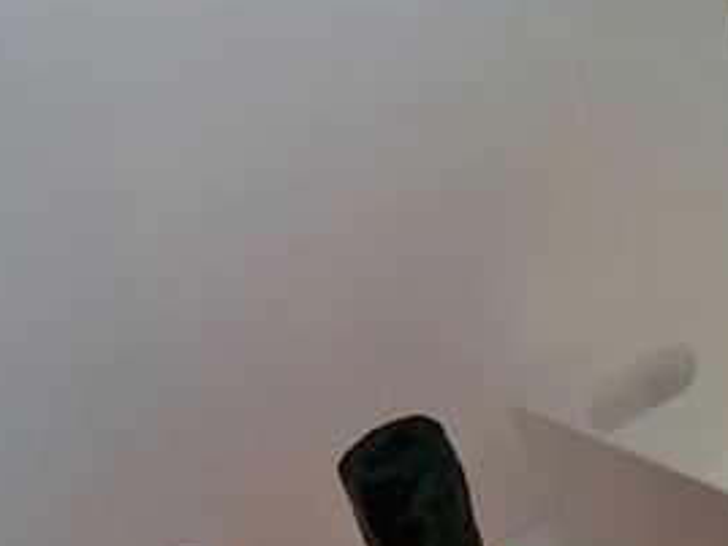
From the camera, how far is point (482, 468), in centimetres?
60.7 cm.
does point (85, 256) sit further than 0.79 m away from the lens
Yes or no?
No.
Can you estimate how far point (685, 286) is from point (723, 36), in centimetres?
15.2 cm.
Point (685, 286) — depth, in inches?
26.1 in.
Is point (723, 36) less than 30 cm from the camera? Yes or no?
No.
